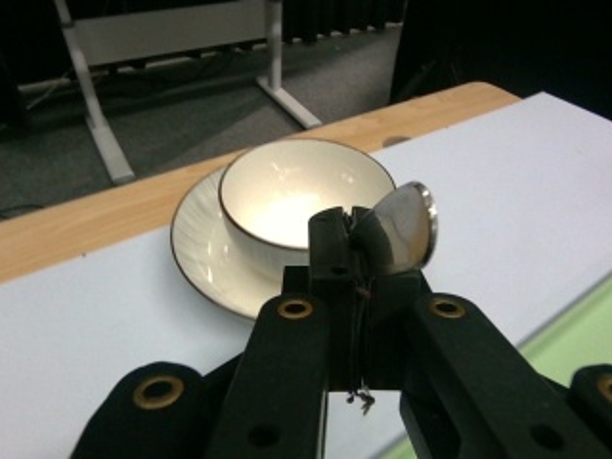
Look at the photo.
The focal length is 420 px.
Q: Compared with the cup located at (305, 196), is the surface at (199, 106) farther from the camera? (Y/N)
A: Y
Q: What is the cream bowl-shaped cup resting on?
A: It is resting on a cream saucer with a brown rim.
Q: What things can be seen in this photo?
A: There is a cream cup, a saucer, a shiny metal object held in a black gripper, a wooden table with a white covering, a light green surface, and a white metal frame on a grey floor.
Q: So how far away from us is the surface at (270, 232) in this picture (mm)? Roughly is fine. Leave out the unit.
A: 296
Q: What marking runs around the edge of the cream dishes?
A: A thin brown line runs around their rims.
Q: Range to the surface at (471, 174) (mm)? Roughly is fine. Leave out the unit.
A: 416
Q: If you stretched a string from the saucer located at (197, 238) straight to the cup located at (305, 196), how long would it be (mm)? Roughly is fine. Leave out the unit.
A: 86
